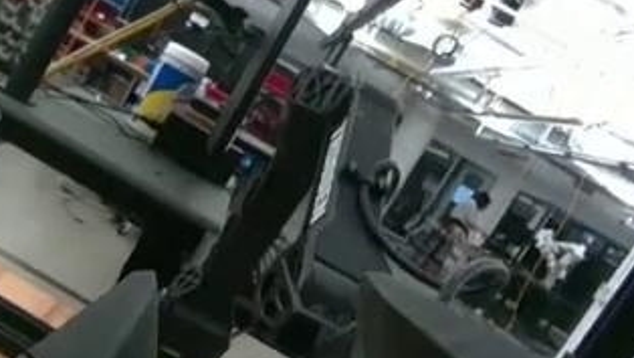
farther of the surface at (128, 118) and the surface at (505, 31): surface at (505, 31)
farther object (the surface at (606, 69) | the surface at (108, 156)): surface at (606, 69)
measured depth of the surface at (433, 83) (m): 4.7
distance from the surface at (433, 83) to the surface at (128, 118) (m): 3.6
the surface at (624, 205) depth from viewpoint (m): 4.7
